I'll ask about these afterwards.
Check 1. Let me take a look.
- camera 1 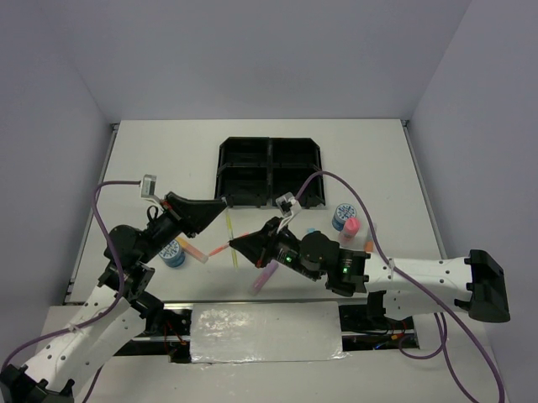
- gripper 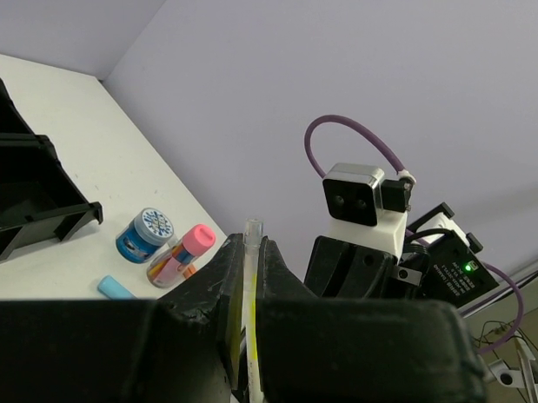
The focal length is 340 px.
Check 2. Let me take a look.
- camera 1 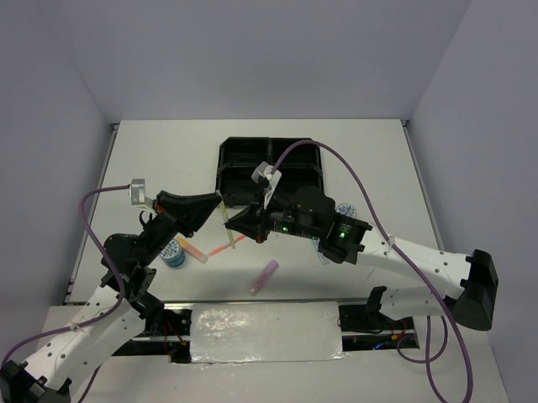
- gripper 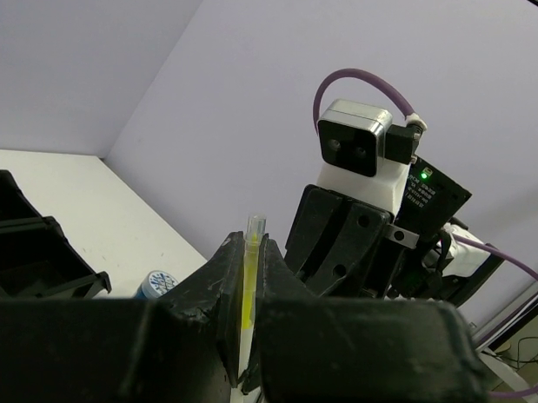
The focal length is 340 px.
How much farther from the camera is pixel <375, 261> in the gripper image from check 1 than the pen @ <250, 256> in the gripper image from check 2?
92 millimetres

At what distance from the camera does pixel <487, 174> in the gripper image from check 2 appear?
~705 millimetres

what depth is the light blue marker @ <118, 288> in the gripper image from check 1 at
~470 millimetres

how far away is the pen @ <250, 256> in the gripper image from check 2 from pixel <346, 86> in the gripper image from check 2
~715 millimetres

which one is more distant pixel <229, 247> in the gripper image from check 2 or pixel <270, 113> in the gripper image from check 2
pixel <270, 113> in the gripper image from check 2

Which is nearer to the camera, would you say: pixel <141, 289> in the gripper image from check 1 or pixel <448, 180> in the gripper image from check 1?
pixel <141, 289> in the gripper image from check 1

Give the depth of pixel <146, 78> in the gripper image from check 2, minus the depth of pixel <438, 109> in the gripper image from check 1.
178 millimetres

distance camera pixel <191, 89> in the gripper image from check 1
~846 millimetres

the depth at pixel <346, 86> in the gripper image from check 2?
~766 millimetres

